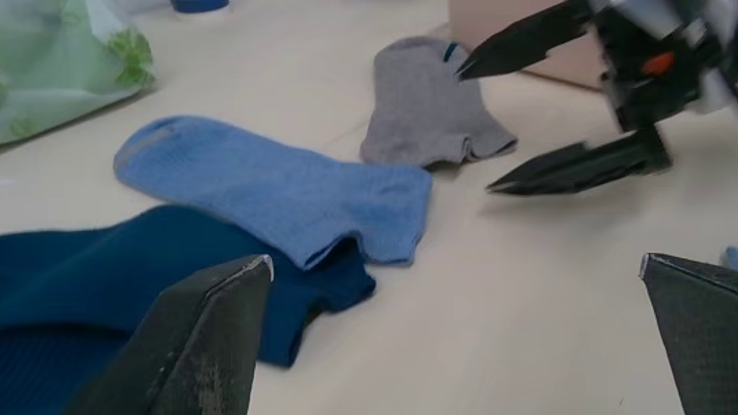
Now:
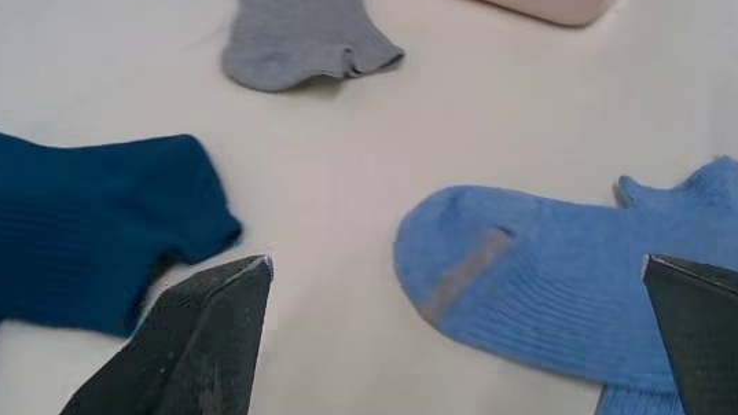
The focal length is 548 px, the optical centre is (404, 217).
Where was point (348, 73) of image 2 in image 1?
[467, 158]
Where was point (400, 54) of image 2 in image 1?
[513, 140]
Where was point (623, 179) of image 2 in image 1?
[730, 250]
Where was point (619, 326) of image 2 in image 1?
hidden
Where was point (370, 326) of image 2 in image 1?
[482, 374]
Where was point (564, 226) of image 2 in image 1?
hidden
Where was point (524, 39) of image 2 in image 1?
hidden
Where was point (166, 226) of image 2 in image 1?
[316, 283]
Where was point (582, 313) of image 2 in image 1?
hidden
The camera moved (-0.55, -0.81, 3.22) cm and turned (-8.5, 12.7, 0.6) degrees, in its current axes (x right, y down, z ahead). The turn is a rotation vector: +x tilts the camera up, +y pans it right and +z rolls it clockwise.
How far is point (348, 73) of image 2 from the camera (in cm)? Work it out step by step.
In image 1: (467, 158)
Lens distortion: small
With the camera's turn undone = (467, 158) rotated by (8.5, -12.7, -0.6) degrees = (344, 74)
Shift in x = 344 - 348 = -4 px, too small to triangulate
Depth by eye ≈ 28.3 cm
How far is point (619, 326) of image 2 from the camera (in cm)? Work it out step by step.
In image 1: hidden, so can't triangulate
Depth by eye ≈ 18.0 cm
